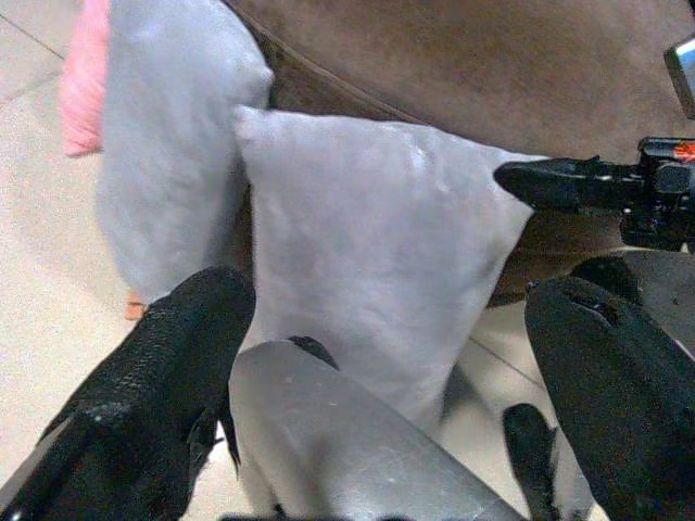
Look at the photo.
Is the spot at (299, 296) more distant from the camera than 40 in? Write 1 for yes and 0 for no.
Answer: 0
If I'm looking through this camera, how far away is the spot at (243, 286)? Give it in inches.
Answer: 4.0 in.
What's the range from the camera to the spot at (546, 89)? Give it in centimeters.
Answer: 34.3 cm.
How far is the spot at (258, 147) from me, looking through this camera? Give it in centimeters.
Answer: 36.9 cm.
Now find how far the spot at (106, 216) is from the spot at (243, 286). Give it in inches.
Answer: 21.1 in.
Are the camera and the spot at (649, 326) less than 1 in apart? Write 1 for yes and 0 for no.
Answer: 0
